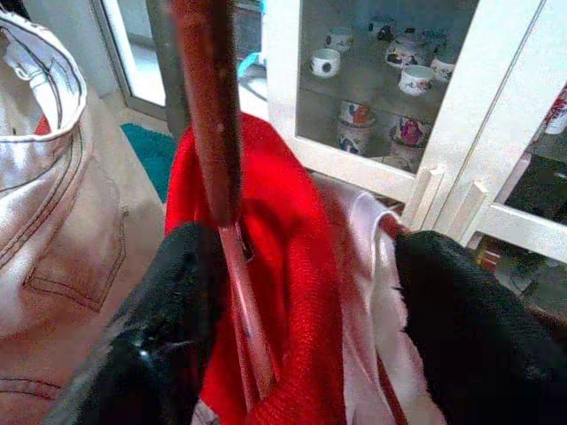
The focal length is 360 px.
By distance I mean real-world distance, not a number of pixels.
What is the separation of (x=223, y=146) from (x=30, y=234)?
0.584 feet

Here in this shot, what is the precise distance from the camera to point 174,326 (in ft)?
0.204

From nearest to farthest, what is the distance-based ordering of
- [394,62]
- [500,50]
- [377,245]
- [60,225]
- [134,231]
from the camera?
[377,245], [60,225], [134,231], [500,50], [394,62]

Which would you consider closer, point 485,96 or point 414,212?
point 485,96

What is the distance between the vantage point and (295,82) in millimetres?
600

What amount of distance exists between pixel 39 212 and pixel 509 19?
0.505 meters

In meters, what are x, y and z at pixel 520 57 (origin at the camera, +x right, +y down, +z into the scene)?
(0.291, -0.184, 0.424)

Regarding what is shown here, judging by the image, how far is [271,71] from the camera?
592mm

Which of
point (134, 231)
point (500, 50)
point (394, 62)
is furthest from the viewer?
point (394, 62)

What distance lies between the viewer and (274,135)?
157 millimetres

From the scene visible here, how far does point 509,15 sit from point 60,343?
546 mm

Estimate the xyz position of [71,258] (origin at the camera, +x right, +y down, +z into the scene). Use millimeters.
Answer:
(-139, 32, 238)

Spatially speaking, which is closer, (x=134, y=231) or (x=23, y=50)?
(x=23, y=50)

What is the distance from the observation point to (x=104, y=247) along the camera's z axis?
0.892ft

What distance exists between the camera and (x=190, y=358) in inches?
2.60

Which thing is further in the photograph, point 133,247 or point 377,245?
point 133,247

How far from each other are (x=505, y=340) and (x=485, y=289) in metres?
0.011

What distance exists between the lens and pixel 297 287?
0.345ft

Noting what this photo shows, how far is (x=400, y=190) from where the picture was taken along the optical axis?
65.3 cm

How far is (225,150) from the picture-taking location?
8.0cm

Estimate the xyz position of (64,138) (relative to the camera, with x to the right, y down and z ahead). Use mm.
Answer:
(-128, -43, 212)

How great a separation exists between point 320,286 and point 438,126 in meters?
0.503
